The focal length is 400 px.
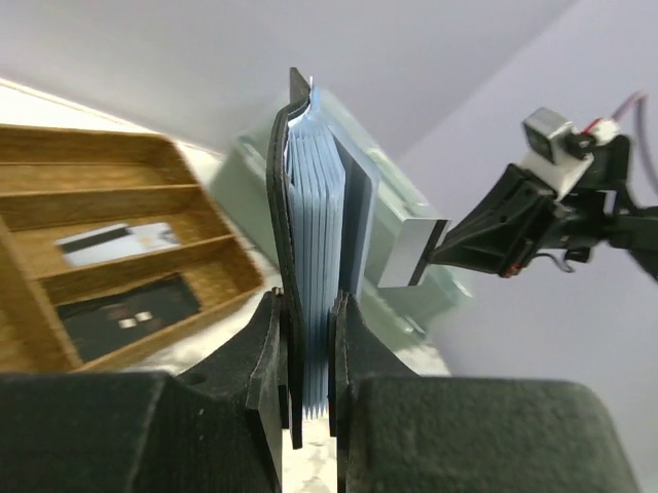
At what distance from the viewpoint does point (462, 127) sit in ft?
3.13

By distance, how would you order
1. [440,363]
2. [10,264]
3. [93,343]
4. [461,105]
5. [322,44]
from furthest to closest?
1. [461,105]
2. [440,363]
3. [322,44]
4. [93,343]
5. [10,264]

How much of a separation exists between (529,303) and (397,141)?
476mm

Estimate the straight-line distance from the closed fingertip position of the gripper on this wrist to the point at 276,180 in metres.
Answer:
0.06

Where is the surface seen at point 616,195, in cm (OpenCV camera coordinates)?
(29.7, -5.8, 41.6)

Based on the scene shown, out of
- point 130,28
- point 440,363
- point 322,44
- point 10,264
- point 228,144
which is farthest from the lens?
point 440,363

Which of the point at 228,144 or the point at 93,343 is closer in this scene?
the point at 93,343

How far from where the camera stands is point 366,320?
0.64 meters

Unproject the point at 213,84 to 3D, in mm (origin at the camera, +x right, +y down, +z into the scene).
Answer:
(-189, -265, 636)

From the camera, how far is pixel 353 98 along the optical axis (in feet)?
2.60

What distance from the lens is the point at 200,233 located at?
1.830ft

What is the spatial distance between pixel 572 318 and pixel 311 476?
601mm

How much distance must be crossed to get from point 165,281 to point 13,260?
0.17 m

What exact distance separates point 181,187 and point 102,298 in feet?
0.56

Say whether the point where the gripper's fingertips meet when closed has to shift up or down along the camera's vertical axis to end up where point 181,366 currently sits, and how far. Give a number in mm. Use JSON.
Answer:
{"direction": "down", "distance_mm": 105}

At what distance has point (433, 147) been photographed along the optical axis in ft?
3.26

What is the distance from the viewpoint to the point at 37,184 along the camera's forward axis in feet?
1.43

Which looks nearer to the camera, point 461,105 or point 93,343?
point 93,343

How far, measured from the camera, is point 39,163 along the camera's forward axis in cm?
45.0

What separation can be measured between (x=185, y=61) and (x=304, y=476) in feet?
1.90

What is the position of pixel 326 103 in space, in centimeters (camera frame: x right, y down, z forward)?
(-1.0, -23.6, 64.0)

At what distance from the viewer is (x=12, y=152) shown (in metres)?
0.41

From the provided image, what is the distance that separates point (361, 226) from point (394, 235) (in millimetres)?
451

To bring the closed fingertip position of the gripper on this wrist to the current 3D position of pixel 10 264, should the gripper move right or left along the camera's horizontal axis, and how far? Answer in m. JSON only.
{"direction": "left", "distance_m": 0.251}

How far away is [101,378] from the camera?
3.4 cm

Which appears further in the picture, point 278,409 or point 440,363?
point 440,363

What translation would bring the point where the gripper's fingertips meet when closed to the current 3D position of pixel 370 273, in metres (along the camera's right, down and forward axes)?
(0.063, 0.014, 0.452)
